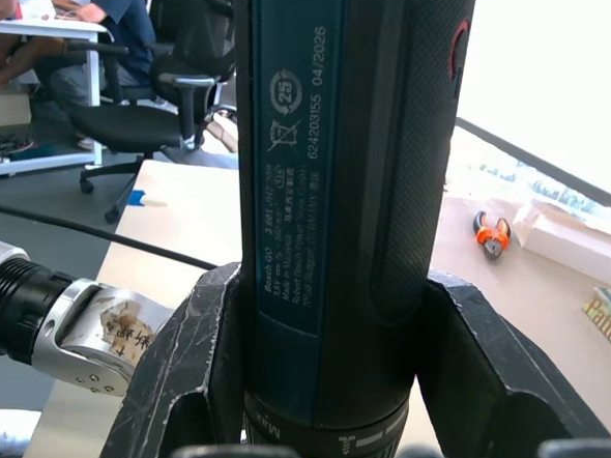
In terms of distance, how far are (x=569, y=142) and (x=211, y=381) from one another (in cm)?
114.6

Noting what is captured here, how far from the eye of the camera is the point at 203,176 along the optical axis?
0.622 metres

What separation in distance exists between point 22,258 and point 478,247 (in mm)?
572

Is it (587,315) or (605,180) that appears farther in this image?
(605,180)

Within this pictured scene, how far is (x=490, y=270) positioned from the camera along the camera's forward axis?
55.8 cm

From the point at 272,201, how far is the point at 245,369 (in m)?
0.038

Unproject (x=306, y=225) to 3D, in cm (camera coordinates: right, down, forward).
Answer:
(0.0, -0.1, 6.3)

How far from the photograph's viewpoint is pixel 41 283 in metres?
0.235

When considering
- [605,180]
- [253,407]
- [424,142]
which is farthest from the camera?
[605,180]

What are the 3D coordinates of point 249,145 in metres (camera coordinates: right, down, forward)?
(-0.009, -0.013, 0.064)

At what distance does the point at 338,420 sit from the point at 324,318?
23 millimetres

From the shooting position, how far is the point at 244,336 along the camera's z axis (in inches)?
3.15

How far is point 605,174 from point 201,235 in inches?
35.12

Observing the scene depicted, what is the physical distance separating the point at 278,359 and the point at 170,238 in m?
0.414

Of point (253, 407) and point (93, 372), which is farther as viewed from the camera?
point (93, 372)

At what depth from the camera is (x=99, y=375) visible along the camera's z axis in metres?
0.224

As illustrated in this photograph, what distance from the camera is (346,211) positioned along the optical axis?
61 millimetres

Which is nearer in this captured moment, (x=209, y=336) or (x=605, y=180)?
(x=209, y=336)

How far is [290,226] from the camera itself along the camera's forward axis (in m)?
0.064

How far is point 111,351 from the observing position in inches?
8.59

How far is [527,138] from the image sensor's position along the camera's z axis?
1084mm

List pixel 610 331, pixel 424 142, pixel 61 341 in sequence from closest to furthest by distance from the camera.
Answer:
pixel 424 142 → pixel 61 341 → pixel 610 331

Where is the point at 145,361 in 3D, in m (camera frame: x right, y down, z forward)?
(-0.025, 0.020, 0.062)
